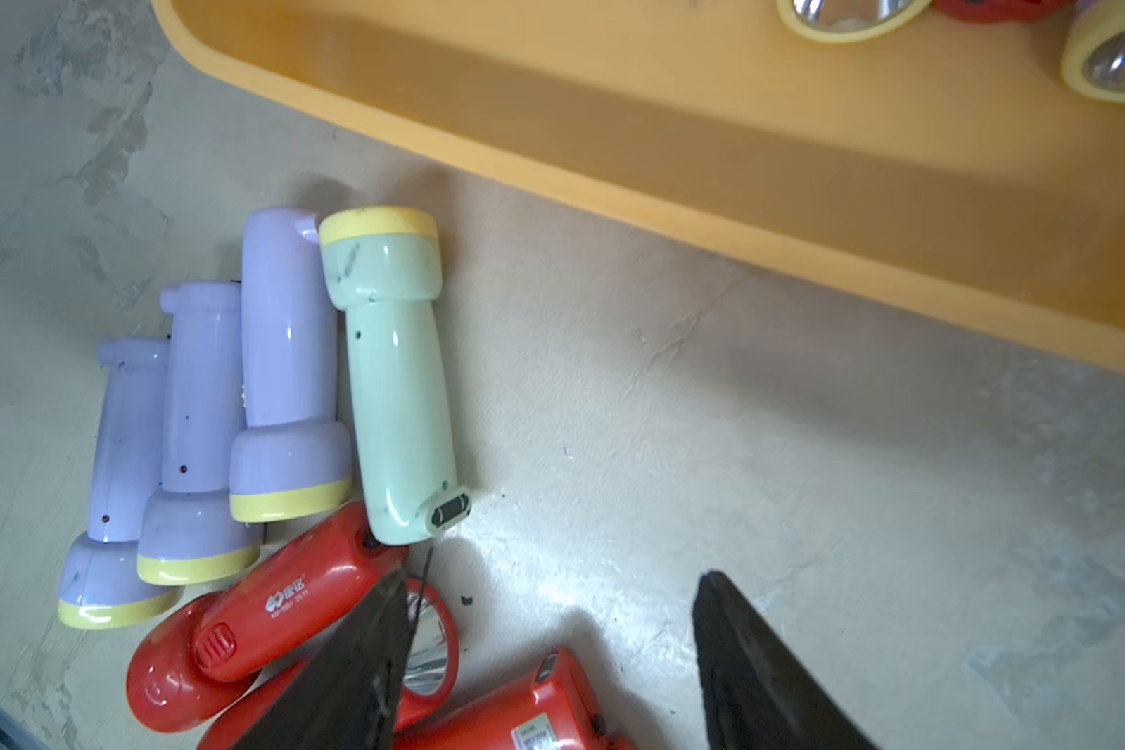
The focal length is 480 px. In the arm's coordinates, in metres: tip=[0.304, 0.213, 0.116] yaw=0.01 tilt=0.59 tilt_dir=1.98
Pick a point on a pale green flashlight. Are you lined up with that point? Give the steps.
Pale green flashlight: pixel (394, 371)
Where the gripper would land: (619, 491)
Error right in the picture ≈ -0.085 m
Error up in the picture ≈ 0.045 m
Picture right, in the arm's axes = (cos(yaw), sin(yaw)) = (cos(0.01), sin(0.01)) = (1.000, 0.010)
Picture up, in the arm's axes = (-sin(yaw), cos(yaw)) = (-0.010, 1.000)
Move = error right * picture right + error up * picture up = -0.085 * (1.000, 0.010) + 0.045 * (-0.010, 1.000) = (-0.085, 0.044) m
New position = tip + move = (0.304, 0.213) + (-0.085, 0.044) = (0.219, 0.257) m
Length of the move = sqrt((-0.085)^2 + 0.044^2) = 0.096 m
Lined up (within 0.02 m)? 0.096 >= 0.02, so no
